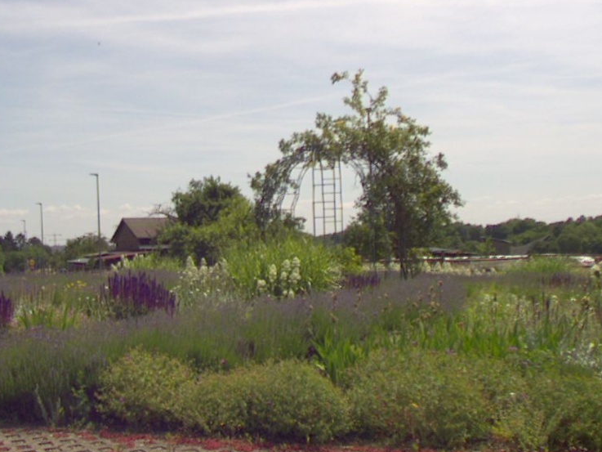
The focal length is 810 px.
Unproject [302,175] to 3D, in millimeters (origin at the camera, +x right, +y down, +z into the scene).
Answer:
(-3, -950, 16037)

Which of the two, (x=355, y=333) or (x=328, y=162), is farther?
(x=328, y=162)

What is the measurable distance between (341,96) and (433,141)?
6.04 feet

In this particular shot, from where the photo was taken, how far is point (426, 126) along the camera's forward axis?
49.8ft

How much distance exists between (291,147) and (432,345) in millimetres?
10018

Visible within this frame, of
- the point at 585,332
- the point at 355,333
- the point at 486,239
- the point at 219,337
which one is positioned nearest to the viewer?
the point at 219,337

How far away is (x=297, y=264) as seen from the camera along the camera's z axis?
1040 centimetres

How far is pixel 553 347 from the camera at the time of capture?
6449mm

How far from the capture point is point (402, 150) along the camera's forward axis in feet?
48.8

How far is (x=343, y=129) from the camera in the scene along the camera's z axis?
14.8 meters

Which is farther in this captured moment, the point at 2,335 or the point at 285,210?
the point at 285,210

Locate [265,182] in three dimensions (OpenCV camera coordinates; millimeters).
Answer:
(-686, -775, 15316)

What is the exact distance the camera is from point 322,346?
6.54 metres

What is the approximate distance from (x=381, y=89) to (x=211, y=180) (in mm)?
52603

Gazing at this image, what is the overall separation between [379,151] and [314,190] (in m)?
1.54

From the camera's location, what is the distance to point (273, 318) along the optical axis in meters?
6.44

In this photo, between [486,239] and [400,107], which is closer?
[400,107]

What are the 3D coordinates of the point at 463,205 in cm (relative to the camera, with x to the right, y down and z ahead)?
(288, -36, 1562)

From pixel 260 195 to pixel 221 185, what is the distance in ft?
170

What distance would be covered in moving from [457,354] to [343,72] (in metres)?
8.91

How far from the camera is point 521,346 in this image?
20.6 ft

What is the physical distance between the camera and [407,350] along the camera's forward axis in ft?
19.5

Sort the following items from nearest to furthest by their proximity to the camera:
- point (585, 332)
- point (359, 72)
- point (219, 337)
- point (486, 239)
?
point (219, 337) < point (585, 332) < point (359, 72) < point (486, 239)
